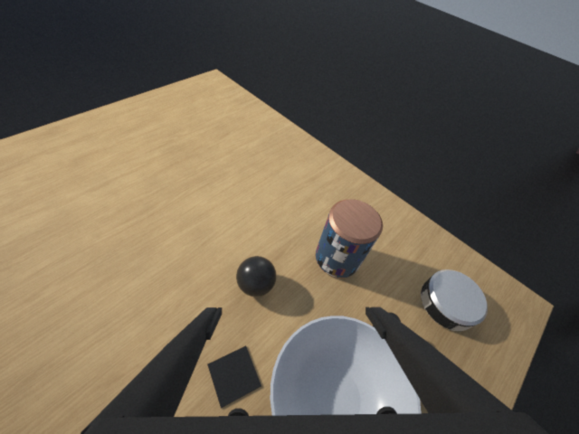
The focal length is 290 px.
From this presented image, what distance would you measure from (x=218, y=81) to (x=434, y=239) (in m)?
0.64

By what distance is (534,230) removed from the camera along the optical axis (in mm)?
1630

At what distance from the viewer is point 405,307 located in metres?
0.44

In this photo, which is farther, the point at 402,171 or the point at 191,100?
the point at 402,171

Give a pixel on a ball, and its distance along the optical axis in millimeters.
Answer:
(256, 276), 386 millimeters

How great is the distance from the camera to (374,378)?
1.197 ft

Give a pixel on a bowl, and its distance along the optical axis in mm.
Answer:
[338, 372], 373 mm

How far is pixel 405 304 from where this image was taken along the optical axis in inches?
17.45

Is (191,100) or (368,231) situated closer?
(368,231)

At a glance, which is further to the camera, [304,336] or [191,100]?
[191,100]

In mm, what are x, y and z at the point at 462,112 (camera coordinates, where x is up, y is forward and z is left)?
(825, 2307, -1367)

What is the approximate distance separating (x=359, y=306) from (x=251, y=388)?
184 mm

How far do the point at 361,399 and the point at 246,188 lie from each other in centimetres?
37.6

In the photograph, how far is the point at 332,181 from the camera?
23.01 inches

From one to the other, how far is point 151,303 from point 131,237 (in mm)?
120

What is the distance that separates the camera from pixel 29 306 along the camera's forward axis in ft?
1.26

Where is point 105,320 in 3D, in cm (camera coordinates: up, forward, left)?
(-13.6, 38.3, 24.1)

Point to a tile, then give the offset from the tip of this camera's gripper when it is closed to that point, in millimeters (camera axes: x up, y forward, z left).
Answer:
(233,376), offset (-144, 197, 71)

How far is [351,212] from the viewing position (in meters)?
0.40

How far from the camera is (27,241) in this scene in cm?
43.7

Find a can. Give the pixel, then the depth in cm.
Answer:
(347,237), 37.3 cm
